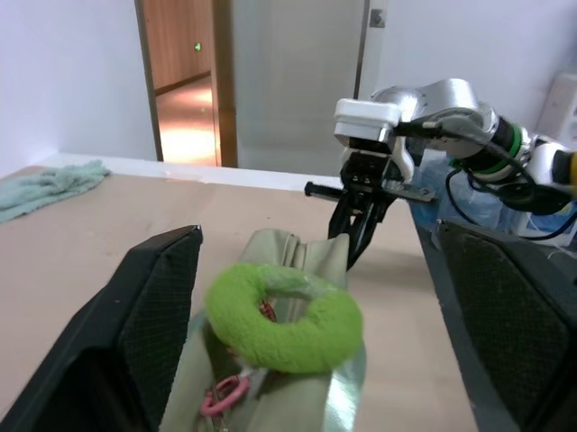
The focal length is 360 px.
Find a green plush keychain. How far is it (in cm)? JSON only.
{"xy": [313, 344], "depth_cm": 16.7}
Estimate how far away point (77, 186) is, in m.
0.593
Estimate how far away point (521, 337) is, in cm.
6.7
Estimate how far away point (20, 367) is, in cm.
29.9
